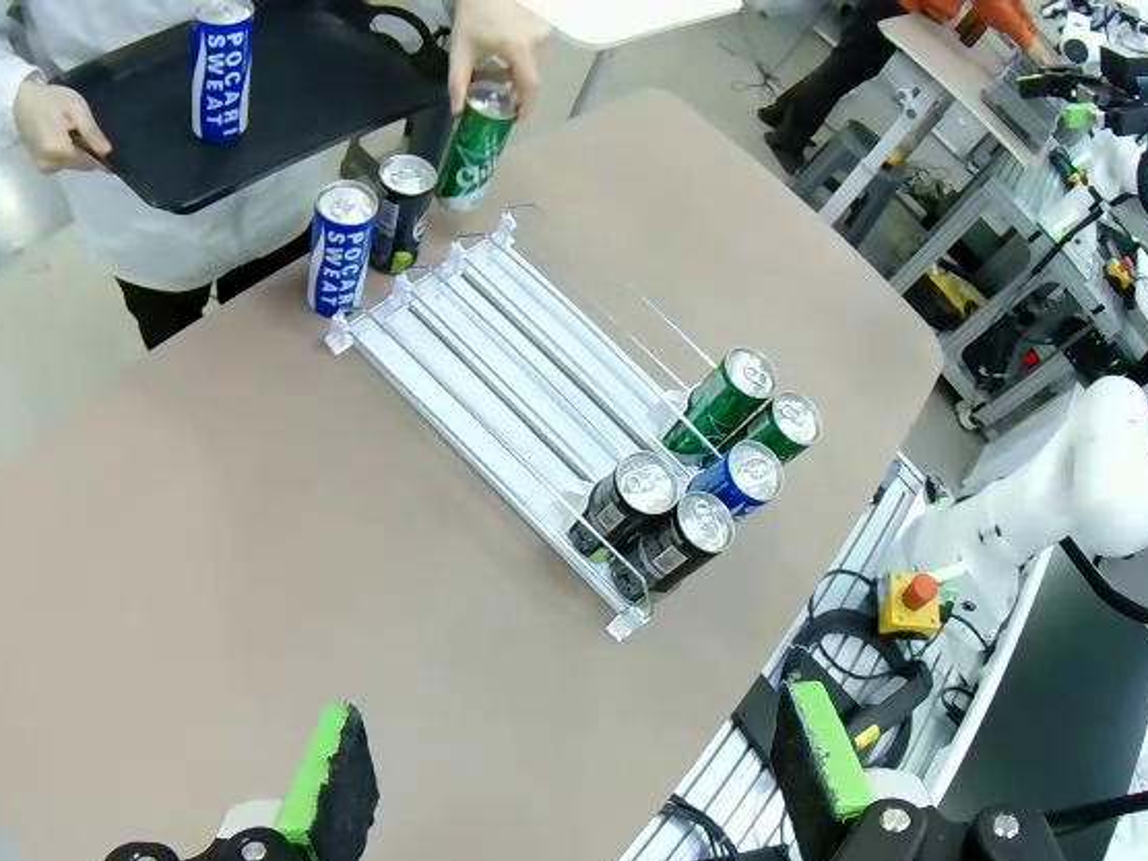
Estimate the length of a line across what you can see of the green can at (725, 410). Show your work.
Real span ≈ 5.1 cm
Edges: (699, 384), (740, 425)
Span in pixels = sqrt((740 - 699)^2 + (425 - 384)^2) = 58 px
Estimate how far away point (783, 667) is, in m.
0.83
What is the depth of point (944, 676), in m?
0.90
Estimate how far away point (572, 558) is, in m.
0.64
